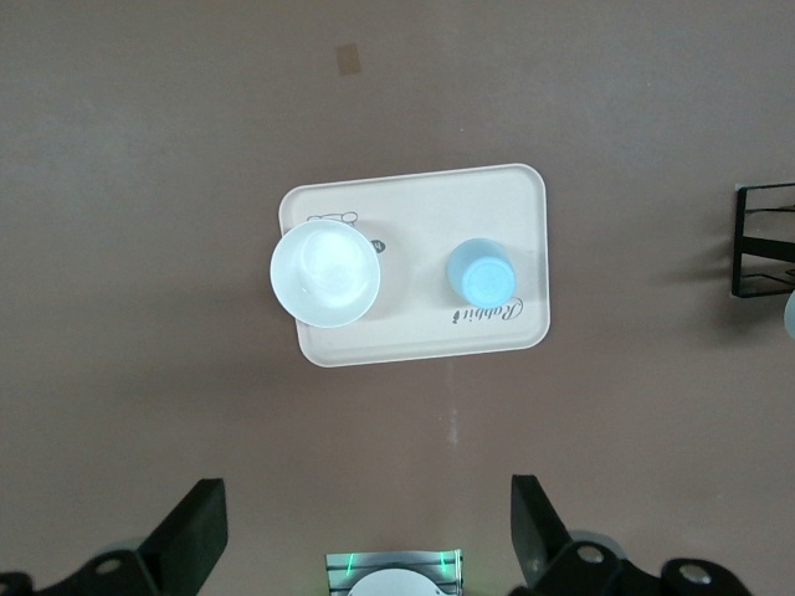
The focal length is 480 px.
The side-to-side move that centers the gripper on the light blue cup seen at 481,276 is 9.0 cm right.
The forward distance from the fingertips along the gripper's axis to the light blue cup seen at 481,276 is 32.8 cm.
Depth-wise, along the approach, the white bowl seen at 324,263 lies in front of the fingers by 39.9 cm.
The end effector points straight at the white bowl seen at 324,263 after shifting 7.9 cm left and 7.3 cm up.
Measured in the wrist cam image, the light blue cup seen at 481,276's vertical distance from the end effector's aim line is 6.1 cm up.
